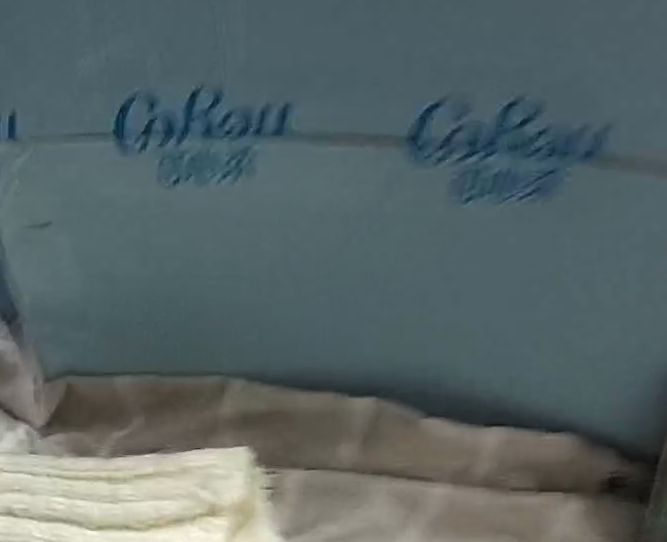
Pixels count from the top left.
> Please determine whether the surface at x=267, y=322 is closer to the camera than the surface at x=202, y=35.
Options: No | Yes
No
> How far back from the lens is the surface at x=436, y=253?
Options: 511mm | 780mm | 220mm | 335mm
220mm
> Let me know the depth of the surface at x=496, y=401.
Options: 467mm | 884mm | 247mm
247mm
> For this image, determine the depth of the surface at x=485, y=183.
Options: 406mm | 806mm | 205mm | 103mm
205mm
